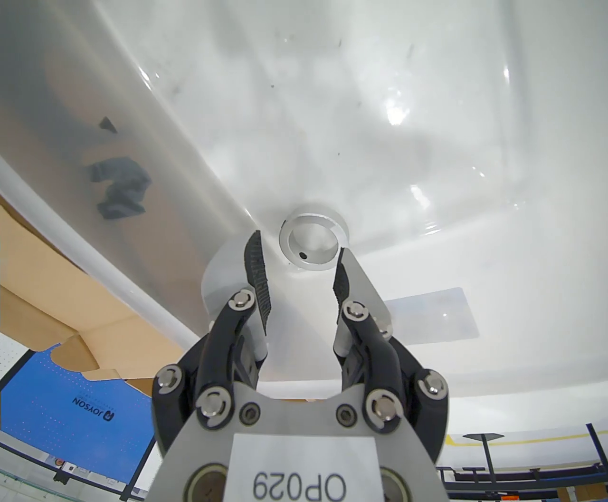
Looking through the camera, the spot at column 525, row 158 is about 0.112 m away.
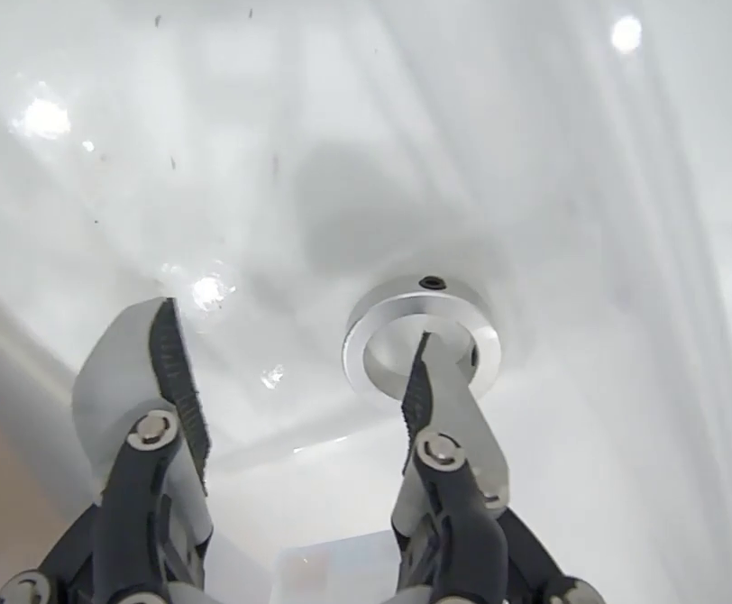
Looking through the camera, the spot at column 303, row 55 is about 0.114 m away.
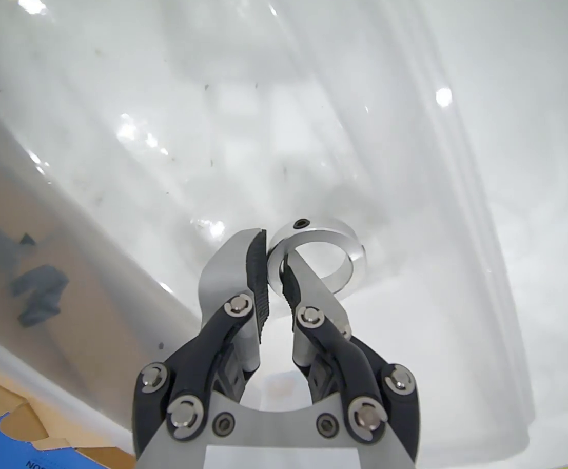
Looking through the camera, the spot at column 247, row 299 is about 0.092 m away.
